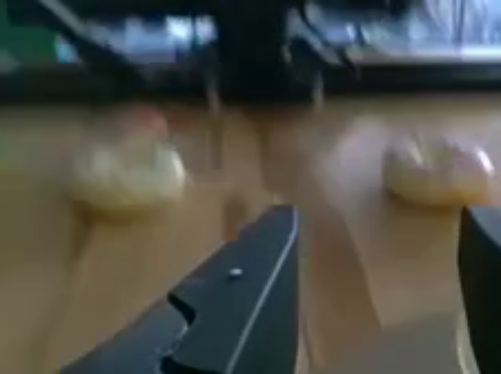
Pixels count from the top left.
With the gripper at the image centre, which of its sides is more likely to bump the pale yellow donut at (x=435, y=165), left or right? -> right
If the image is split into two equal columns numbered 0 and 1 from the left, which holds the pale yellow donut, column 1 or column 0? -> column 1
